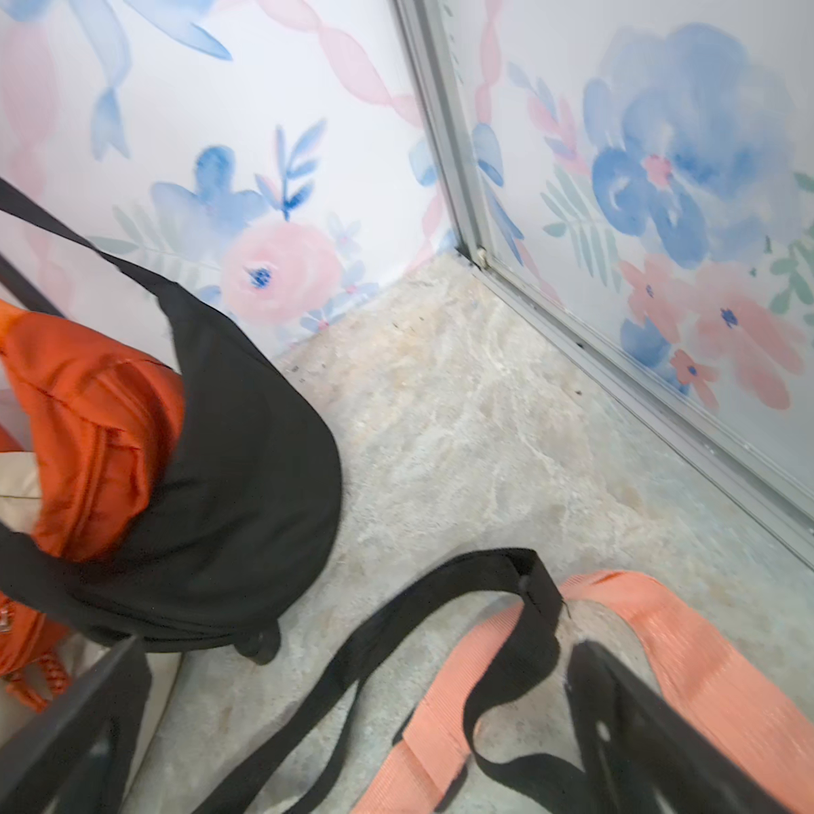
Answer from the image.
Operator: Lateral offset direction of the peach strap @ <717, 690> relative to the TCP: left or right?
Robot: right
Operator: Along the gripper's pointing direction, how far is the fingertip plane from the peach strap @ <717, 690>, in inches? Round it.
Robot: 3
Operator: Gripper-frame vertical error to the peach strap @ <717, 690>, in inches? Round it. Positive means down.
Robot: 5
